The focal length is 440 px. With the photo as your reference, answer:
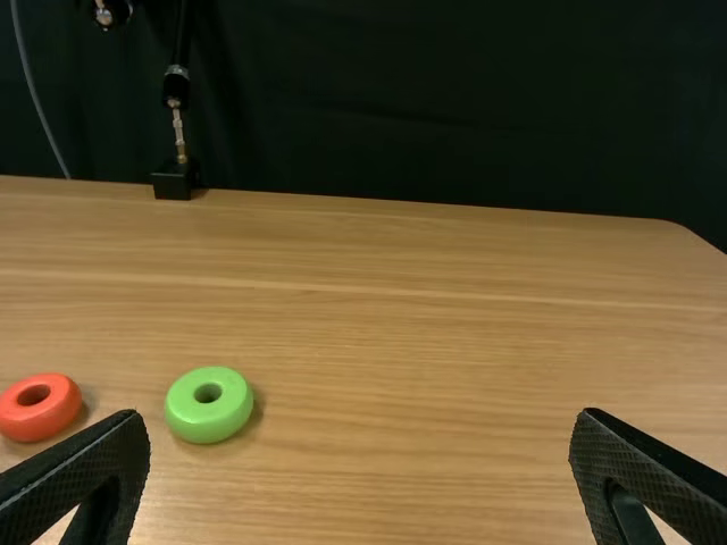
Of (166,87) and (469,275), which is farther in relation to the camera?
(166,87)

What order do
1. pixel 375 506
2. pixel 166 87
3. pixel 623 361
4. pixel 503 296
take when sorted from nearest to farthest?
pixel 375 506 < pixel 623 361 < pixel 503 296 < pixel 166 87

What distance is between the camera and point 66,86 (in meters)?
0.63

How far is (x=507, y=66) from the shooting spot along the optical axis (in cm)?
61.5

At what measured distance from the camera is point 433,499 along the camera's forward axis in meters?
0.24

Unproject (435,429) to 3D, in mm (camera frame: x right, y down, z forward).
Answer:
(52, 101, 287)

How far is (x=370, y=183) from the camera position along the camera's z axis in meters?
0.70

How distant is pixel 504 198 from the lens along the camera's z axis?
2.327 feet

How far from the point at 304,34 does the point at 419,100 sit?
185 mm

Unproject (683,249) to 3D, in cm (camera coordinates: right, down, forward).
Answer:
(41.6, -3.2, 55.4)

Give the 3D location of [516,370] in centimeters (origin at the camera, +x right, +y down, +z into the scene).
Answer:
(12.4, 7.4, 34.0)

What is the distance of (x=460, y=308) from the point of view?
407 mm

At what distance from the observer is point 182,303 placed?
38.4cm

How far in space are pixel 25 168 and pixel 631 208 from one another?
38.29 inches

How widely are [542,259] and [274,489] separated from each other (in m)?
0.39

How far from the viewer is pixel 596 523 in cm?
8.4

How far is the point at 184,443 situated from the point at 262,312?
13.7cm

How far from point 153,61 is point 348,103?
277mm

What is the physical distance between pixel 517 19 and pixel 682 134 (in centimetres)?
30.8

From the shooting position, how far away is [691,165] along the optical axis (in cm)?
67.4

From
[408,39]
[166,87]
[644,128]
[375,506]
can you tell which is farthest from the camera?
[644,128]

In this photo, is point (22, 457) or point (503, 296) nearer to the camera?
point (22, 457)

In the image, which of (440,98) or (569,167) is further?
(569,167)
